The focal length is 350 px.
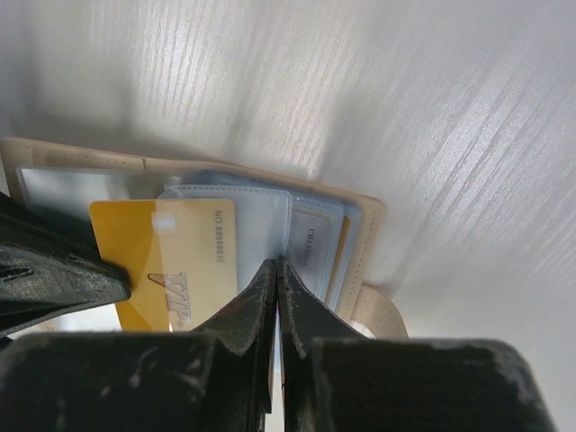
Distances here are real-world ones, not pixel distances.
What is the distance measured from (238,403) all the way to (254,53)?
0.385 feet

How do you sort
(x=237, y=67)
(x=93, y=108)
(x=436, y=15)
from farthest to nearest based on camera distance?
(x=93, y=108), (x=237, y=67), (x=436, y=15)

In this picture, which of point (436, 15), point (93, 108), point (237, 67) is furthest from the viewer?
point (93, 108)

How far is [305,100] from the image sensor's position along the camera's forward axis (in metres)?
0.129

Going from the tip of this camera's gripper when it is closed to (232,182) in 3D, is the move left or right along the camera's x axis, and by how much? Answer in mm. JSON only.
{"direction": "left", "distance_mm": 19}

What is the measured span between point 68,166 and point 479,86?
155 millimetres

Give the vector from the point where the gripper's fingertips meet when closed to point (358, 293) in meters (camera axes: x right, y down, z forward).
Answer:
(0.035, 0.013, 0.009)

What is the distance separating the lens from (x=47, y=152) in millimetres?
137

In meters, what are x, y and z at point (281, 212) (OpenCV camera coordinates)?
(-0.003, -0.002, 0.141)

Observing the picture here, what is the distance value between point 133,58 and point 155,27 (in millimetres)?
16

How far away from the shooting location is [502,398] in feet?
0.100

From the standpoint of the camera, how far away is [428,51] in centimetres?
11.4

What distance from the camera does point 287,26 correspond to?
12.0cm

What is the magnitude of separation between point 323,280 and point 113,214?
0.087m

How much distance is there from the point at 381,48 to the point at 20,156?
0.142m

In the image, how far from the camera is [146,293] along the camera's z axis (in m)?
0.149

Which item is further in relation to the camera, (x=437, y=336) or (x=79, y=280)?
(x=437, y=336)

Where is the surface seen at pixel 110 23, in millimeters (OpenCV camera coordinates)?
(-69, -75, 134)

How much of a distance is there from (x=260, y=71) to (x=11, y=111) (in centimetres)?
12.4

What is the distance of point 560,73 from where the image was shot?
108 mm

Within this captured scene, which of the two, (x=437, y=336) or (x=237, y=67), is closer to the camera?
(x=237, y=67)

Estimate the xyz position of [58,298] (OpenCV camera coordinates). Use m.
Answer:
(-0.090, 0.031, 0.138)

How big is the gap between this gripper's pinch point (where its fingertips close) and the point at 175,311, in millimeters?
51

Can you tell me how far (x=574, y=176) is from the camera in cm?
11.9

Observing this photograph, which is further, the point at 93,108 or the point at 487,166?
the point at 93,108

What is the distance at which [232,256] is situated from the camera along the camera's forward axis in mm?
147

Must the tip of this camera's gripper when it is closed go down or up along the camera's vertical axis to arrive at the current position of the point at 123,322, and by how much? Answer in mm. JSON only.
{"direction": "down", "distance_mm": 25}
